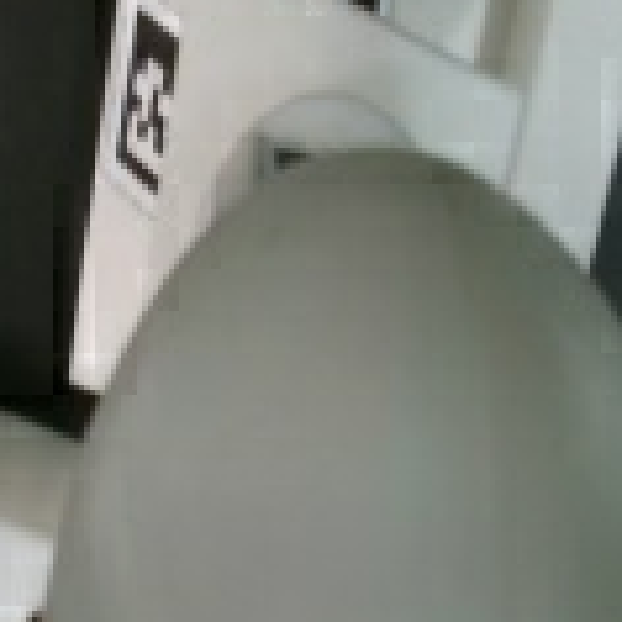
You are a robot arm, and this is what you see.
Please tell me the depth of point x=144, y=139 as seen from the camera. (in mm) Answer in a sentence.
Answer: The camera is 186mm from point x=144, y=139.
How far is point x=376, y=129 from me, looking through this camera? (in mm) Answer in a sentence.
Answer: The camera is 139mm from point x=376, y=129.
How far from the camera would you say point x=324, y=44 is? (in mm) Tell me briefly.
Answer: Around 136mm.
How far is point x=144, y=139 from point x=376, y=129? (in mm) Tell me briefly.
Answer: Somewhere around 68mm.
